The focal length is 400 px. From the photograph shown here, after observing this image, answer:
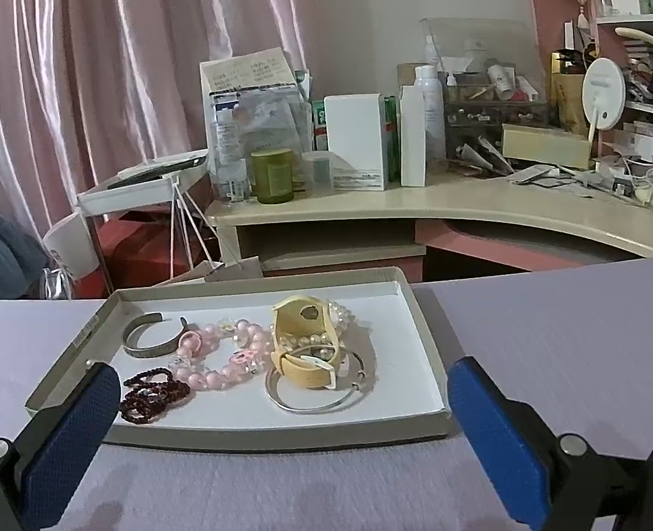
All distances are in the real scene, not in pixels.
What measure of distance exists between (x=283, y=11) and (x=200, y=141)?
0.409 metres

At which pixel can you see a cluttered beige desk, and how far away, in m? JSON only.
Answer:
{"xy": [478, 206], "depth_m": 0.646}

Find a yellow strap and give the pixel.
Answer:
(302,341)

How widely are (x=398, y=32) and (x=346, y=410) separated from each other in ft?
3.281

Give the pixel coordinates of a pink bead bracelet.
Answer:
(222, 357)

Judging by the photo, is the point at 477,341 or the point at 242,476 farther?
the point at 477,341

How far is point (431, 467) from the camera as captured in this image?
0.670 feet

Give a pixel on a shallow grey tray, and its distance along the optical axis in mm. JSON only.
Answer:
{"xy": [286, 440], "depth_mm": 214}

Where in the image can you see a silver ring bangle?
(318, 392)

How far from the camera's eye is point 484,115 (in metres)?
0.871

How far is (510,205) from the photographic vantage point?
2.076ft

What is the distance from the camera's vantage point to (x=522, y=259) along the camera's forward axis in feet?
1.996

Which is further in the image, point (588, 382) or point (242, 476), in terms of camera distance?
point (588, 382)

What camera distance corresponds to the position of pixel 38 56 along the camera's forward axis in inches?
29.71

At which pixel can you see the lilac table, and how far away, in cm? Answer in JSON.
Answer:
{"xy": [606, 347], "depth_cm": 26.8}

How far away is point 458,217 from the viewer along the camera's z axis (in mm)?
640

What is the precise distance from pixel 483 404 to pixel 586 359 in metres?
0.247

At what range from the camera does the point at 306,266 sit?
0.739 metres

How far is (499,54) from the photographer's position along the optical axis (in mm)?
899

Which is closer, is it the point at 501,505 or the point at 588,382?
the point at 501,505

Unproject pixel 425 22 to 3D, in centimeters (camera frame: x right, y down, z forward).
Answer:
(28.1, -64.0, 89.0)

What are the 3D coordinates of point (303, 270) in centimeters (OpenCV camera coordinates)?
(-4.4, 1.0, 74.4)

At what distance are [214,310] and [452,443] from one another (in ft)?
0.839
